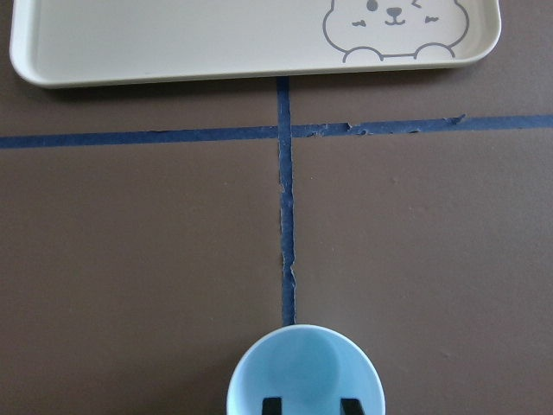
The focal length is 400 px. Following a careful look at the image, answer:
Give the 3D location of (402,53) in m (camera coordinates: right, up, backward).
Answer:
(0.096, 0.118, -0.308)

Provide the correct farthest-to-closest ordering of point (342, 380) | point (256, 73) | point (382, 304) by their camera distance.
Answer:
point (256, 73) → point (382, 304) → point (342, 380)

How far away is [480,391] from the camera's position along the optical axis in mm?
268

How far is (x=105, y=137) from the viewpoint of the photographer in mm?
309

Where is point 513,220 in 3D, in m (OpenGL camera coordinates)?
(0.169, -0.010, -0.286)

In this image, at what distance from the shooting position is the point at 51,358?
0.933 feet

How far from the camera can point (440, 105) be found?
0.988ft

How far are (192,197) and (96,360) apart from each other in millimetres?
133

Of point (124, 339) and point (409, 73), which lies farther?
point (409, 73)

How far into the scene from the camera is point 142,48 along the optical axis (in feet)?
1.044

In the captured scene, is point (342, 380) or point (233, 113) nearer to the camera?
point (342, 380)

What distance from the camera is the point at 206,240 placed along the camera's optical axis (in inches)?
11.54

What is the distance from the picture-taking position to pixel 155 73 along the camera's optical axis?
1.031 ft

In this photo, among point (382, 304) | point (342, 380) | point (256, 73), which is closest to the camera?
point (342, 380)

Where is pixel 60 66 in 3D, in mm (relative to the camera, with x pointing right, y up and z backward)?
(-174, 112, -319)

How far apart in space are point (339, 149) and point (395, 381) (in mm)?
168

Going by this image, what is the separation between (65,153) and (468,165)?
30.5 centimetres

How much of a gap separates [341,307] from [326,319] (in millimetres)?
14

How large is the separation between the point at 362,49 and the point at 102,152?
216mm

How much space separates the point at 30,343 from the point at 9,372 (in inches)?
0.96

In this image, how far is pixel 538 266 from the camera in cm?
28.0

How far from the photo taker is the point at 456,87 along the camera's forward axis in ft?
0.993
